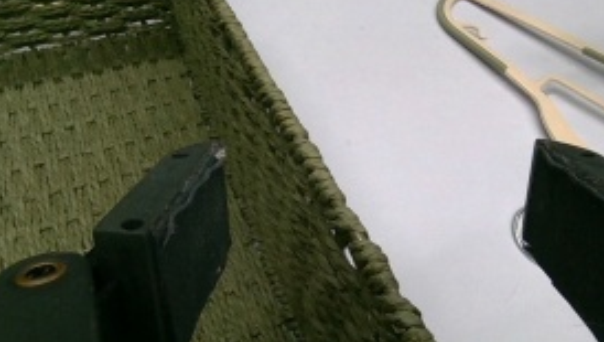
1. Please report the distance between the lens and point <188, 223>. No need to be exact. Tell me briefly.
I'd say 86 mm.
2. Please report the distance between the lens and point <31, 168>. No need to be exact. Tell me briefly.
I'd say 291 mm.
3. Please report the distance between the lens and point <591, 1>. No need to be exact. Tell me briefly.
I'd say 457 mm.
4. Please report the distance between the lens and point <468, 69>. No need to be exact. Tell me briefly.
I'd say 374 mm.
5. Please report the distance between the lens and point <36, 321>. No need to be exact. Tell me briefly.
I'd say 64 mm.
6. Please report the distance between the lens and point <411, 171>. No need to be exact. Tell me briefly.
I'd say 302 mm.
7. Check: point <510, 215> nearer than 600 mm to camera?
Yes.
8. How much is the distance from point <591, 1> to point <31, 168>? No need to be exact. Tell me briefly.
That's roughly 507 mm.
